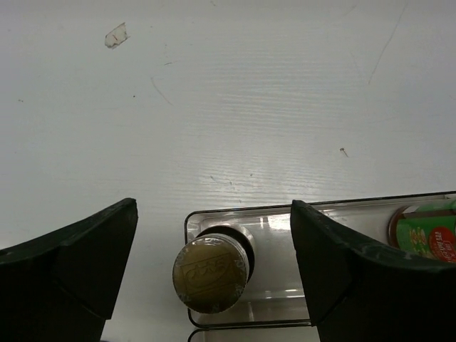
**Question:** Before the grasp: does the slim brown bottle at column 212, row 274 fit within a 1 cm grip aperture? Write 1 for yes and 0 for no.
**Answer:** 0

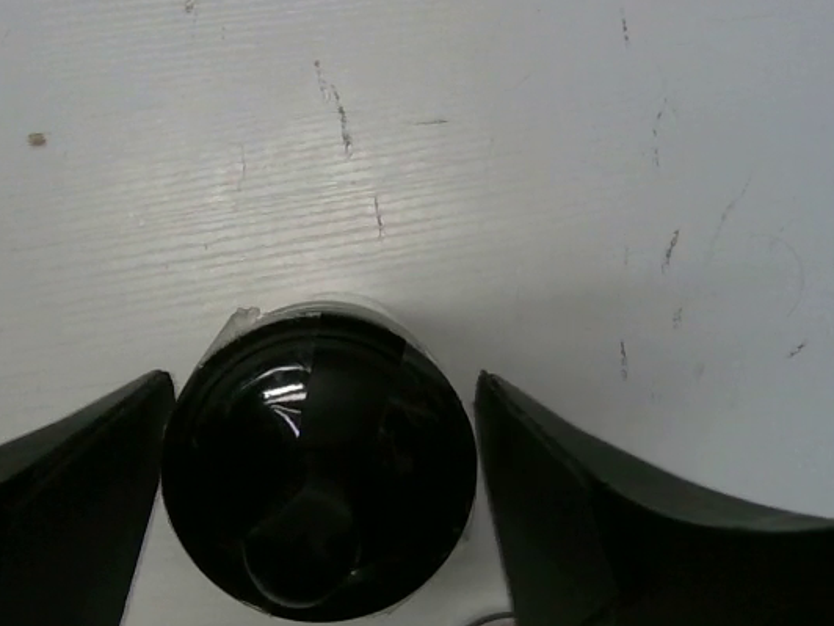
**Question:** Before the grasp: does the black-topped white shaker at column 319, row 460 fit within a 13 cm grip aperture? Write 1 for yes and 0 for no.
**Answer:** 1

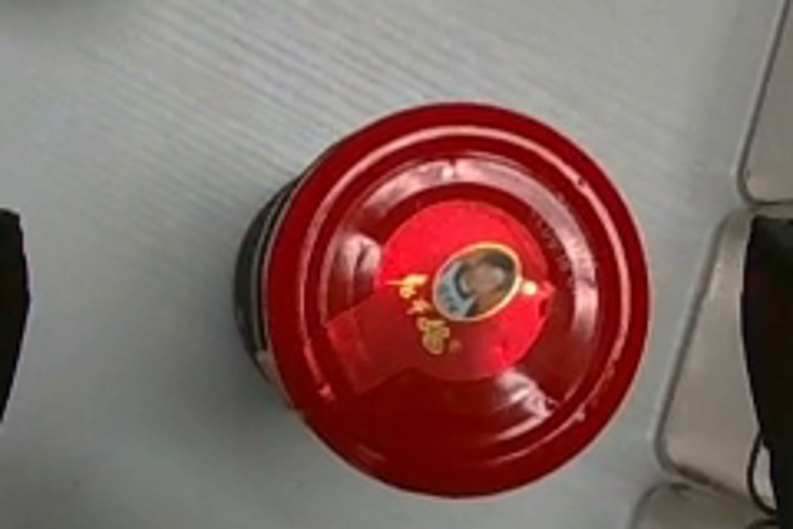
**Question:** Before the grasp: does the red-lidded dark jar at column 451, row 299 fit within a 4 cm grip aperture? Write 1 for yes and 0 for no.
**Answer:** 0

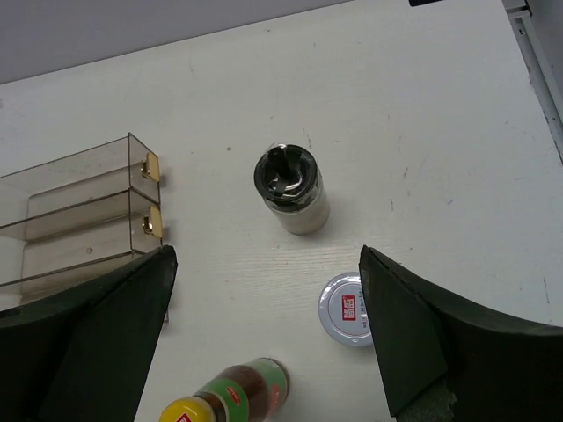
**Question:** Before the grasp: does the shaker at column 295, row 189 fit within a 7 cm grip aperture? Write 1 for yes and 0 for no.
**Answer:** 1

